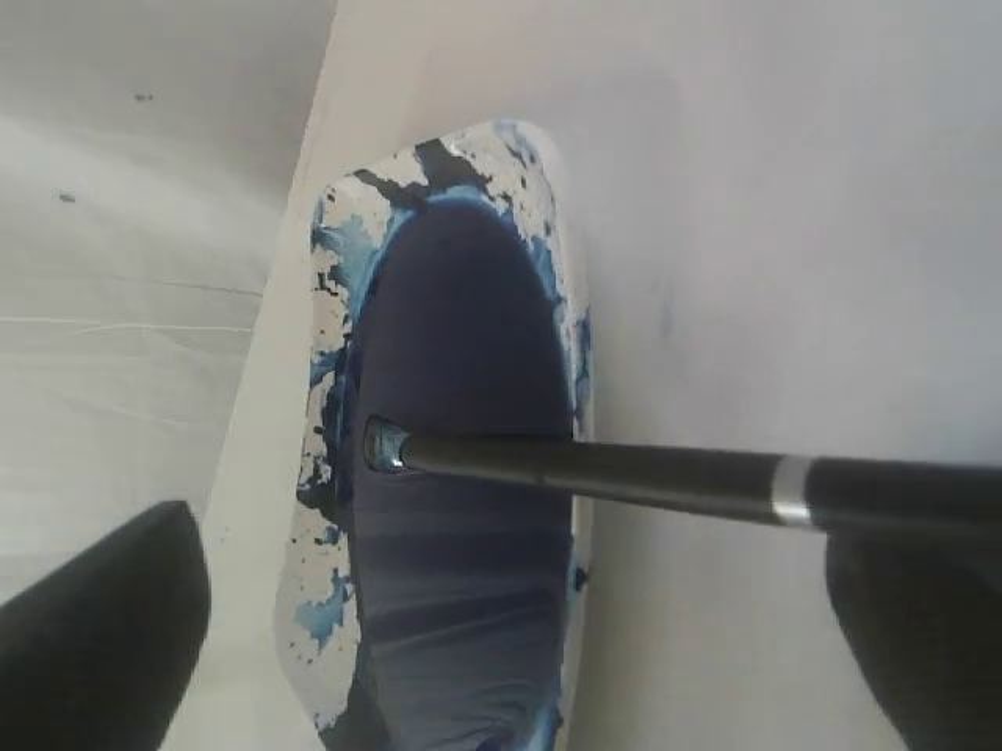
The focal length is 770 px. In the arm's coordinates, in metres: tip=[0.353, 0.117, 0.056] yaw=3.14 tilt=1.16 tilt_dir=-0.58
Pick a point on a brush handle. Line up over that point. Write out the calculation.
Brush handle: pixel (941, 504)
Where the gripper would land: (782, 548)
Offset right in the image ≈ 0.054 m
Offset up in the image ≈ 0.010 m
Image right, in the arm's axes = (cos(yaw), sin(yaw)) = (cos(3.14), sin(3.14)) = (-1.000, 0.002)
Image up, in the arm's axes = (-sin(yaw), cos(yaw)) = (-0.002, -1.000)
Move = offset right * image right + offset up * image up = 0.054 * (-1.000, 0.002) + 0.010 * (-0.002, -1.000) = (-0.054, -0.010) m
Target = tip + move = (0.353, 0.117) + (-0.054, -0.010) = (0.299, 0.107) m
Distance to move = sqrt((-0.054)^2 + (-0.010)^2) = 0.055 m
Lined up before moving (within 0.02 m)? 0.055 >= 0.02, so no
